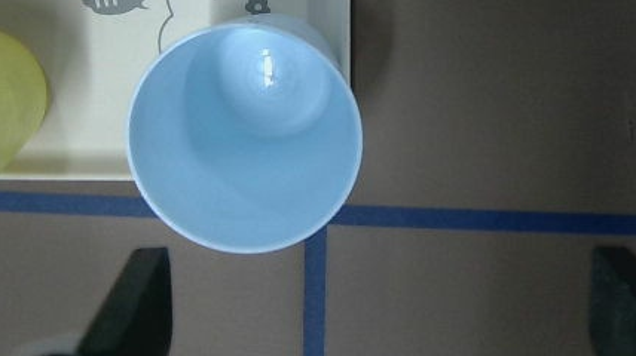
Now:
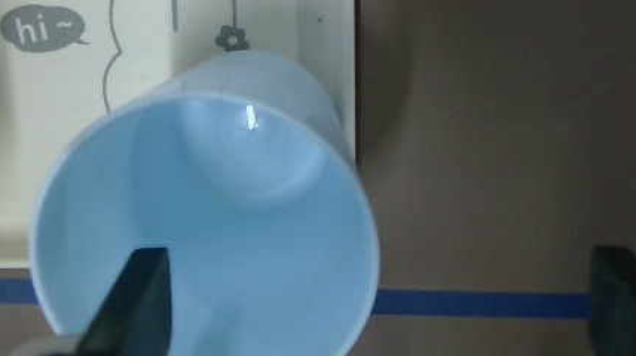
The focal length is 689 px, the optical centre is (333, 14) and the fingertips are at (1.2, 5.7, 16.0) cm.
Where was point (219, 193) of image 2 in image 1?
[247, 123]
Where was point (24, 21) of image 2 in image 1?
out of view
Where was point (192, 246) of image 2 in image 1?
[228, 157]
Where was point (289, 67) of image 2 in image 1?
[301, 23]
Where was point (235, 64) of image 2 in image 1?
[261, 19]
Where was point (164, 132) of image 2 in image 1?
[206, 73]
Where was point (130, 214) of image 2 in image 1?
[184, 128]
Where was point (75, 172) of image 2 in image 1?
[153, 86]
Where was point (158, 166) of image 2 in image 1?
[203, 97]
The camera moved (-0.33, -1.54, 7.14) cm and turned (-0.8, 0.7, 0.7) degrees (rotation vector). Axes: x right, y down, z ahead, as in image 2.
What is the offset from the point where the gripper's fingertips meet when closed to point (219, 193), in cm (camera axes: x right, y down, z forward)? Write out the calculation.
Same point in image 1: (247, 123)
Lens distortion: small
Without the rotation = (247, 123) rotated by (0.8, -0.7, -0.7) degrees = (240, 114)
Shift in y = 114 - 193 = -79 px
Pixels from centre = 114 - 14 = 100 px
Depth = (focal length · move down - pixels from centre · move ahead) / shift = (689 · (-1.54) - 100 · 7.14) / (-79) = (-1061.06 - 714) / (-79) = -1775.06 / (-79) = 22.5 cm
Right of the camera = (x - centre x) · depth / focal length = (219 - 333) · 22.5 / 689 = -3.7 cm
Down from the camera = (y - centre y) · depth / focal length = (193 - 14) · 22.5 / 689 = 5.8 cm
From the fingertips = (right, down, depth) - fingertips = (-3.7, 5.8, 22.5) - (1.2, 5.7, 16.0) = (-4.9, 0.1, 6.5) cm
Between the fingers? no
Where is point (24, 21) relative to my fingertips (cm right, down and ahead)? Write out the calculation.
Same point in image 1: out of view, so can't triangulate
Depth by eye ≈ 23.0 cm
Right of the camera = (x - centre x) · depth / focal length = (24 - 333) · 23.0 / 689 = -10.3 cm
Down from the camera = (y - centre y) · depth / focal length = (21 - 14) · 23.0 / 689 = 0.2 cm
From the fingertips = (right, down, depth) - fingertips = (-10.3, 0.2, 23.0) - (1.2, 5.7, 16.0) = (-11.5, -5.5, 7.0) cm
Between the fingers? no
